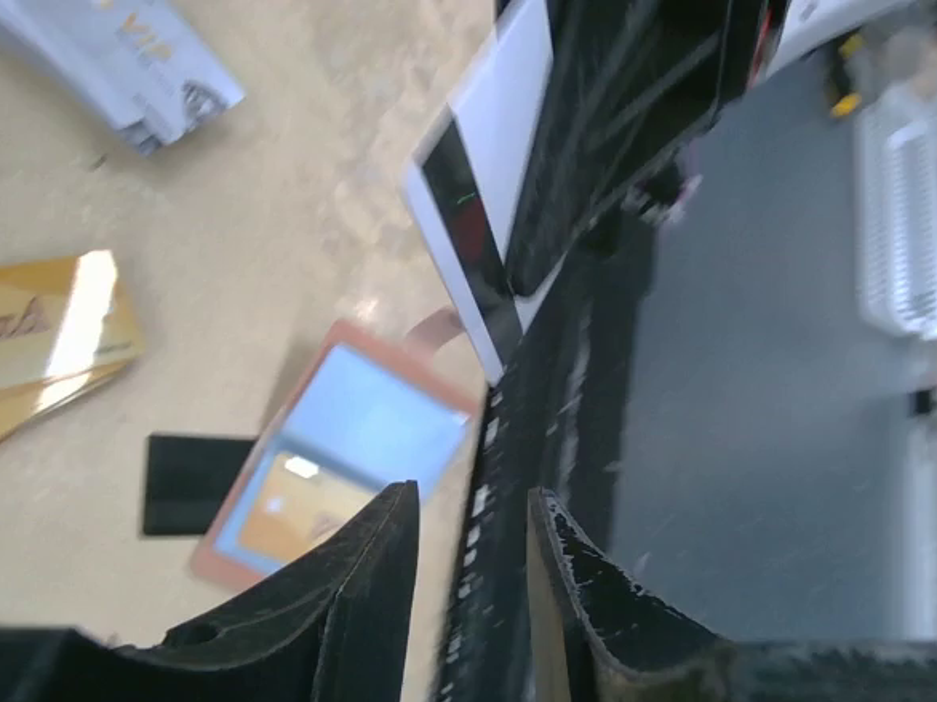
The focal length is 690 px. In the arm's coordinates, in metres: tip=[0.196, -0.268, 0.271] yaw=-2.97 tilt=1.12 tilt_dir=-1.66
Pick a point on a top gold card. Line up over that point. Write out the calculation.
Top gold card: at (15, 327)
Where the gripper would land: (267, 524)
Error right in the picture ≈ -0.122 m
Error up in the picture ≈ 0.086 m
Picture right, in the arm's axes = (cos(yaw), sin(yaw)) = (cos(-2.97), sin(-2.97)) = (-0.985, -0.171)
Picture up, in the arm's axes = (-sin(yaw), cos(yaw)) = (0.171, -0.985)
Move = error right · picture right + error up · picture up = -0.122 · (-0.985, -0.171) + 0.086 · (0.171, -0.985) = (0.135, -0.064) m
New position = tip + move = (0.196, -0.268) + (0.135, -0.064) = (0.331, -0.332) m
Length of the move = √(0.135² + (-0.064)²) = 0.149 m
Lined up before moving (within 0.02 m)? 0.149 ≥ 0.02, so no
